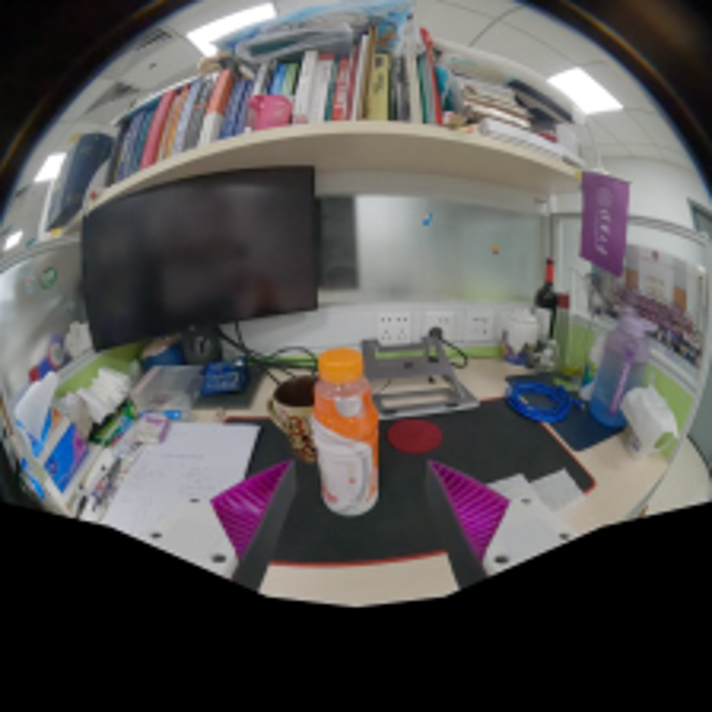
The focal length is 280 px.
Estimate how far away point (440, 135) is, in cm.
32.1
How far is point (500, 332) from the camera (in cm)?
68.2
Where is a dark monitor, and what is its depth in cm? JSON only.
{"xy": [220, 249], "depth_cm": 47.4}
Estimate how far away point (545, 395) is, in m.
0.50
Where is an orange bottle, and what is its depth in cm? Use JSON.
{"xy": [344, 421], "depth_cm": 23.0}
